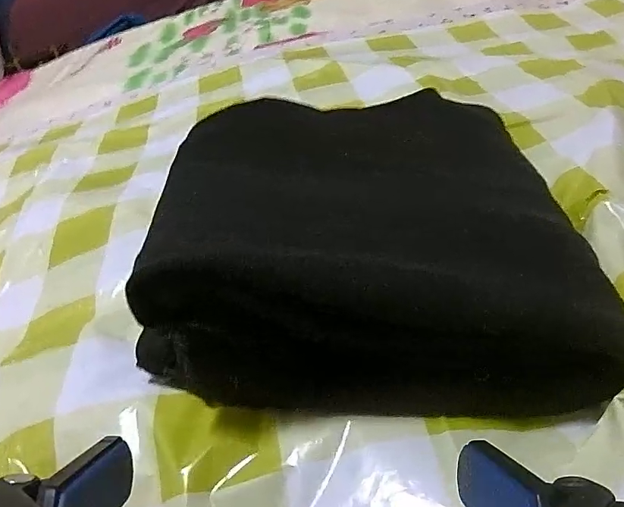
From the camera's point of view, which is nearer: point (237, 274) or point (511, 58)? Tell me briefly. It's point (237, 274).
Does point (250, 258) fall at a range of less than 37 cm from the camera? Yes.
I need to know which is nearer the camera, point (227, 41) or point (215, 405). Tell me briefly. Point (215, 405) is nearer.
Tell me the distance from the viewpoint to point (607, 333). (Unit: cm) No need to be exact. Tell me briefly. 19 cm from the camera.
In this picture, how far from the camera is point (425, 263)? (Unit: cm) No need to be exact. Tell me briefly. It's roughly 20 cm from the lens.
